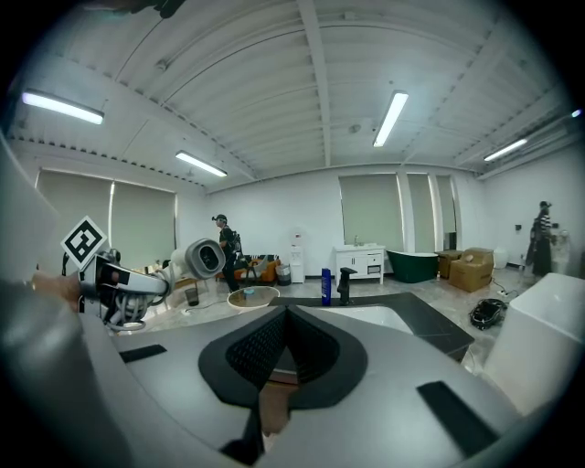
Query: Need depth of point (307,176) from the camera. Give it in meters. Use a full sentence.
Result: The z-distance from the camera to point (307,176) is 3.22 m.
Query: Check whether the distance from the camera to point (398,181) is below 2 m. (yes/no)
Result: No
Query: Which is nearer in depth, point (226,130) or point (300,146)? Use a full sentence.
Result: In this photo, of point (226,130) and point (300,146), the one closer to the camera is point (226,130).
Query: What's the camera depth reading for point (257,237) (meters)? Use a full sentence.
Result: The camera's distance to point (257,237) comes out to 3.54 m.
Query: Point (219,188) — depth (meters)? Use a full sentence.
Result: Point (219,188) lies at roughly 3.67 m from the camera.
